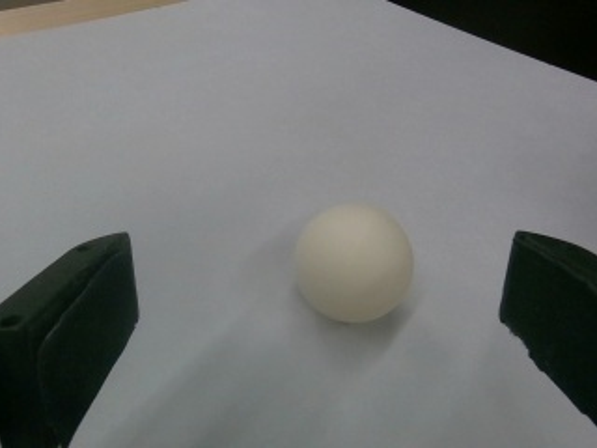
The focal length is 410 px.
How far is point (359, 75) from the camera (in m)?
0.280
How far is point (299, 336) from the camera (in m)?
0.141
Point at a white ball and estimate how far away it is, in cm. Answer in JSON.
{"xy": [355, 262], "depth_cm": 12.2}
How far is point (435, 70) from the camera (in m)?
0.298
